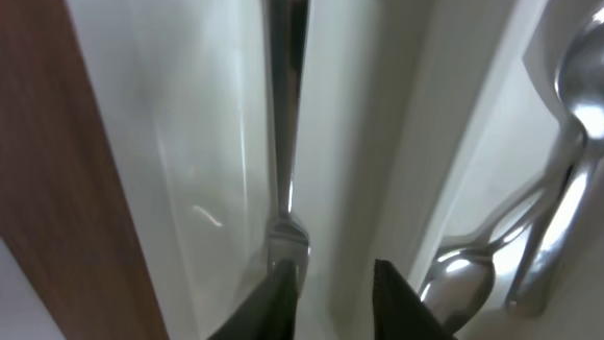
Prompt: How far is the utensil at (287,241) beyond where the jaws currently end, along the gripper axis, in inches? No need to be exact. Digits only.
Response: 3

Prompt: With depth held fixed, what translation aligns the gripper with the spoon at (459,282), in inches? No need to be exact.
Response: right by 3, then down by 3

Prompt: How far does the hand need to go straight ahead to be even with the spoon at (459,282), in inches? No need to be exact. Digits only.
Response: 3

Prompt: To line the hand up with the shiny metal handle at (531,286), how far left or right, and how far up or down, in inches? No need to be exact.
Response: right by 4, then down by 3

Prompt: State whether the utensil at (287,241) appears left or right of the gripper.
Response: left

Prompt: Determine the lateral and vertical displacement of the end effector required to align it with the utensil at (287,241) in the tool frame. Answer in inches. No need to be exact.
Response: left by 1, then down by 2

